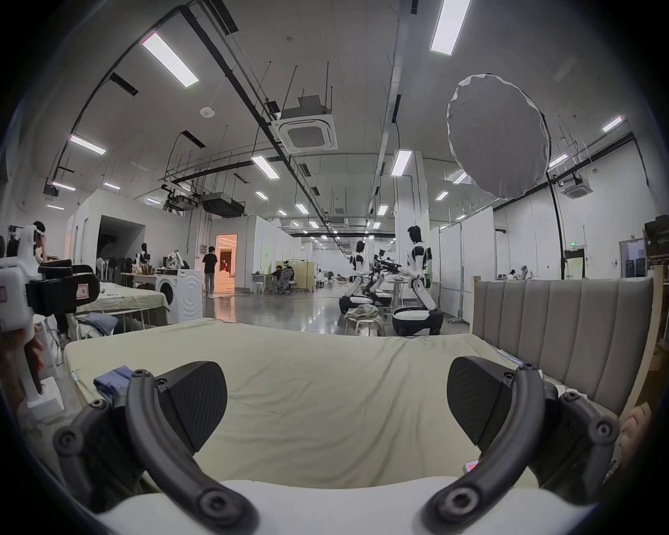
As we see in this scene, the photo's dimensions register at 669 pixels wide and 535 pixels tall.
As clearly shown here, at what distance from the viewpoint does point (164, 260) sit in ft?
18.093

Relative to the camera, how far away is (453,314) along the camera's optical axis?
10.945 ft

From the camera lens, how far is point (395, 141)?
5.530 m

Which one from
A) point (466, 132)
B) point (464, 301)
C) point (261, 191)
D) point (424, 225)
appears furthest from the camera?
point (261, 191)

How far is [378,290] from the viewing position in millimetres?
5673

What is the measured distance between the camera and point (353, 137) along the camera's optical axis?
551.1 centimetres

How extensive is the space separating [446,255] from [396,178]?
148.06 inches

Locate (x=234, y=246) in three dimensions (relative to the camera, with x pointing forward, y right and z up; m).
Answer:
(7.635, -4.181, 0.879)

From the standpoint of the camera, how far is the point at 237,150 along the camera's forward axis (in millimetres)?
5637

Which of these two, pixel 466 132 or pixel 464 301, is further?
pixel 464 301

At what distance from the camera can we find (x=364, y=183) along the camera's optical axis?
8245 mm

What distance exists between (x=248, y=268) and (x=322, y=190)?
498.1 centimetres

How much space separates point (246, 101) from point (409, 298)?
5.962m

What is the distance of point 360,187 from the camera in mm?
8678

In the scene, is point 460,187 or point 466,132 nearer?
point 466,132

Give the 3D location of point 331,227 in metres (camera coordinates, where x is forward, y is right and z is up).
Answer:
(9.055, -0.147, 1.856)

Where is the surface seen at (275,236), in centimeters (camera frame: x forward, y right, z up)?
(874.7, -269.3, 142.0)

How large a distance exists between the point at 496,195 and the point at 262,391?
1669mm

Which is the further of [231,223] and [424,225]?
[231,223]

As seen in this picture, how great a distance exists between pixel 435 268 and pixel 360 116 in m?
4.581

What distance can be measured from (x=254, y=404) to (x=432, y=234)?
506.0 cm

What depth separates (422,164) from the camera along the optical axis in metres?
6.033

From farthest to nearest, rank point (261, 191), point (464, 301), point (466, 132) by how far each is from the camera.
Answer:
point (261, 191)
point (464, 301)
point (466, 132)
